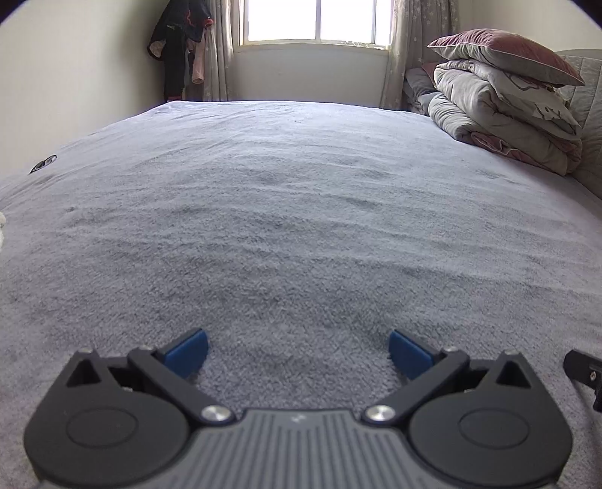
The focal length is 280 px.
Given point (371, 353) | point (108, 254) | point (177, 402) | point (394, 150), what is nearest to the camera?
point (177, 402)

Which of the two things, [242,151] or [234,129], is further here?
[234,129]

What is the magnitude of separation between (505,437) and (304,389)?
9.3 centimetres

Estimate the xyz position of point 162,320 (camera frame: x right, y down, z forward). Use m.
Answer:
(-0.081, 0.033, 0.152)

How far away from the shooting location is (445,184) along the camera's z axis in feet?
1.19

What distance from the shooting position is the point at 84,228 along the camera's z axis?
23.7cm

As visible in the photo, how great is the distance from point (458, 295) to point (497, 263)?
0.08 m

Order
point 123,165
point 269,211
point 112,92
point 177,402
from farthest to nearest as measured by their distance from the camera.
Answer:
point 112,92
point 123,165
point 269,211
point 177,402

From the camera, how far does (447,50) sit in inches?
31.08

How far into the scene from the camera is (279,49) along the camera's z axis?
1929 millimetres

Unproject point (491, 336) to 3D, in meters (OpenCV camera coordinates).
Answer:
(0.122, 0.046, 0.143)

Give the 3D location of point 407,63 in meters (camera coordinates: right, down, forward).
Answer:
(0.889, -1.641, 1.730)

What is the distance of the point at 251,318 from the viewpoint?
157mm

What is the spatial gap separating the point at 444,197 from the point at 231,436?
0.36m

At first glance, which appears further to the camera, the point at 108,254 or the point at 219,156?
the point at 219,156

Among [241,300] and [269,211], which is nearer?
[241,300]

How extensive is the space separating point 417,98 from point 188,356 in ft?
7.41

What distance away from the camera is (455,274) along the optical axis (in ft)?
0.64

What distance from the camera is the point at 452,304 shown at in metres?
0.17

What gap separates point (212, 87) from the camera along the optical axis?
2.01 metres

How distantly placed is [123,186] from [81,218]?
0.297 feet

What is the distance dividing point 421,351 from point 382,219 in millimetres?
178

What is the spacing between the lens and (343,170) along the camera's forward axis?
0.37 m
